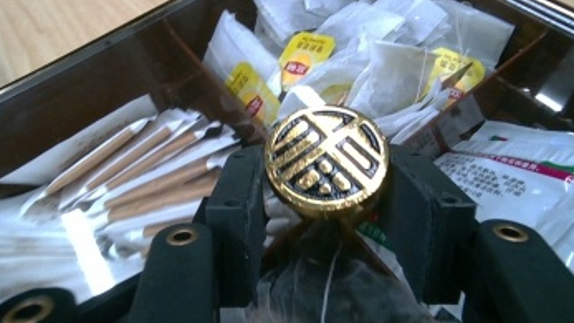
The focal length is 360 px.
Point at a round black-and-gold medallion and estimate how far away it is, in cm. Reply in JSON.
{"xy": [325, 151], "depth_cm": 8.9}
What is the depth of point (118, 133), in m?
0.161
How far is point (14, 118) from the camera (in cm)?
15.5
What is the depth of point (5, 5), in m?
0.302
